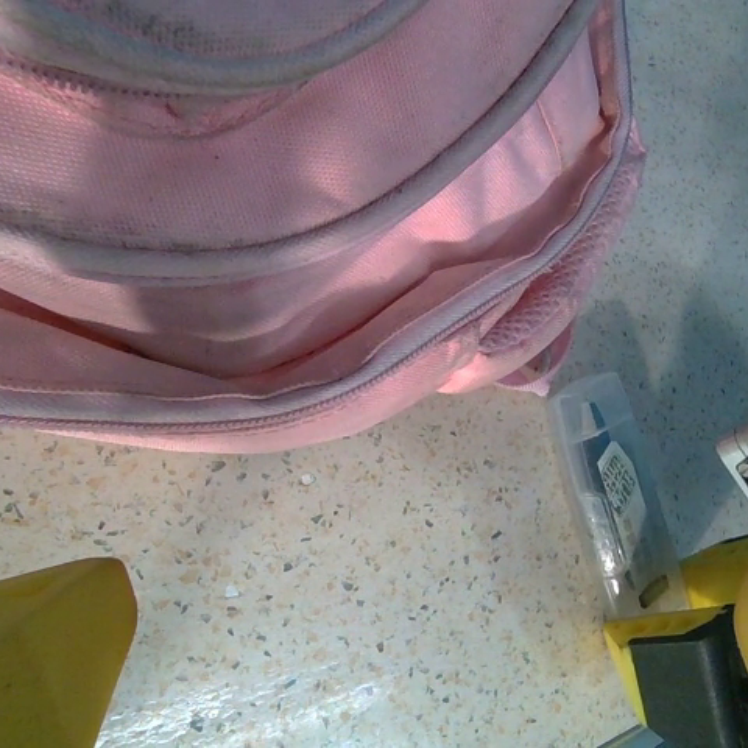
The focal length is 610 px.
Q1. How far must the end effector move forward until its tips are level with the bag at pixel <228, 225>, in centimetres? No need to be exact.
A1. 5cm ahead.

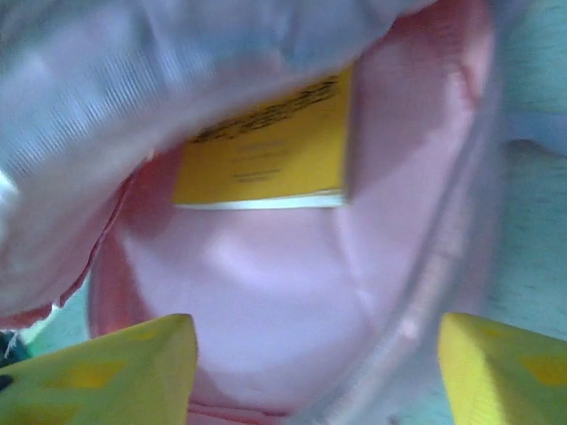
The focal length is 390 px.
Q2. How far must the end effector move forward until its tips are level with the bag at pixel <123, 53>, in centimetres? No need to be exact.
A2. 8cm ahead.

